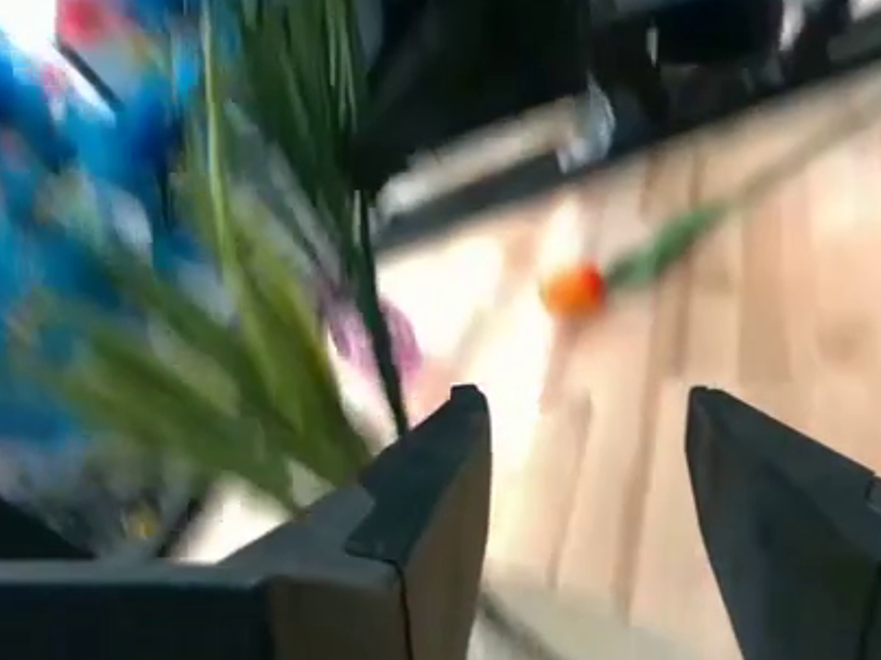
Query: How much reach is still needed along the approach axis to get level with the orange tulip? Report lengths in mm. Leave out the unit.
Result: 356
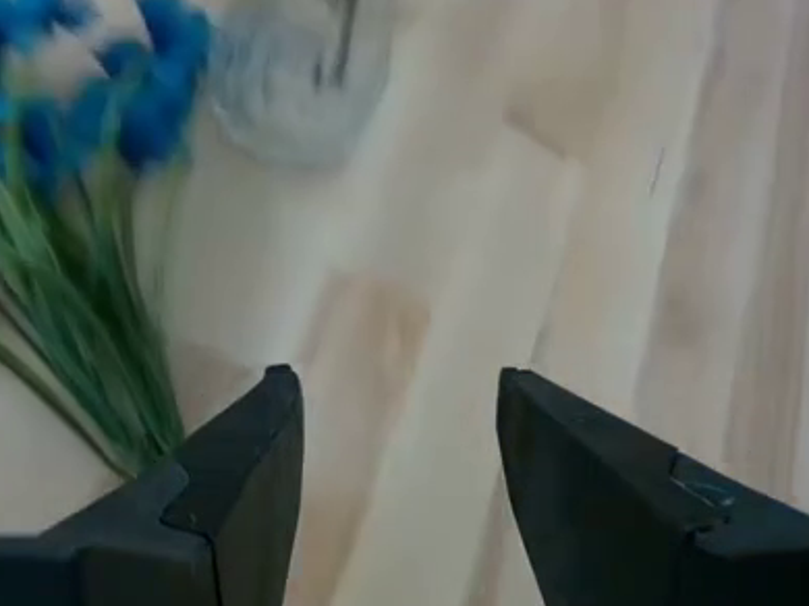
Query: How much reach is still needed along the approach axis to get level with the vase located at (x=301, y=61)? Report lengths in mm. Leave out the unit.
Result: 199
